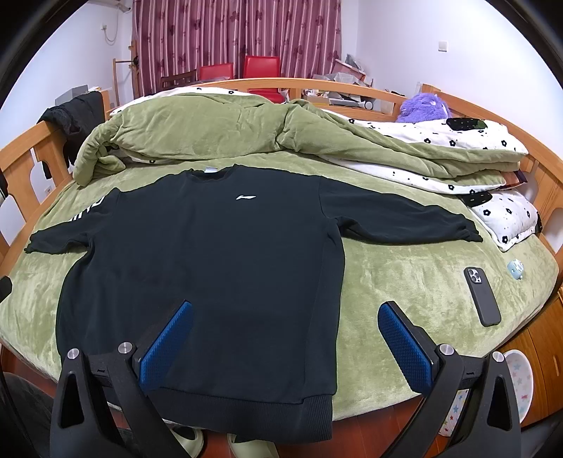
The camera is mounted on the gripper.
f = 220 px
- What distance separates the surface at (175, 113) from the camera? In centimetres, please. Roughly is fine.
- 66 cm
- Based on this photo, what's the distance between the surface at (384, 389) and the surface at (400, 70)? In centimetres, please. Roughly is fine.
- 200 cm
- What's the z-distance of the surface at (456, 214) from the camera? In centimetres, please. Roughly is fine.
- 49 cm
- Between the surface at (242, 284) and the surface at (226, 385), which is at greater depth?
- the surface at (242, 284)
